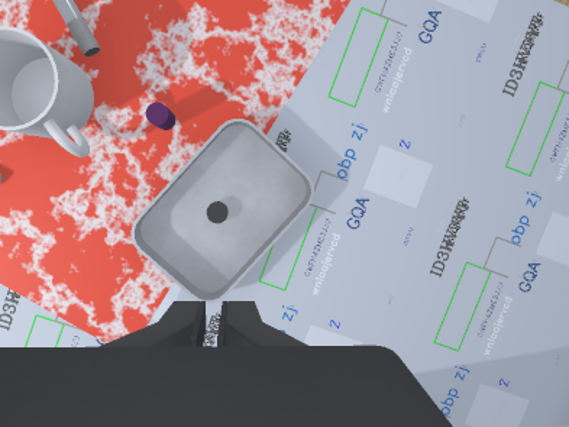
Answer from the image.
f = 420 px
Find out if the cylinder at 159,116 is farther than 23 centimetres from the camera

Yes.

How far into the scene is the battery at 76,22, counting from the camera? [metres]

About 0.405 metres.

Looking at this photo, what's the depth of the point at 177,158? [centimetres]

About 44.9 centimetres.

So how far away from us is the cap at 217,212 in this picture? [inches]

About 17.5 inches.

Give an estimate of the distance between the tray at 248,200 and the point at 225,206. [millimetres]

About 29 millimetres.

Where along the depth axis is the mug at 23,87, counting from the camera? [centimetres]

About 41.8 centimetres.

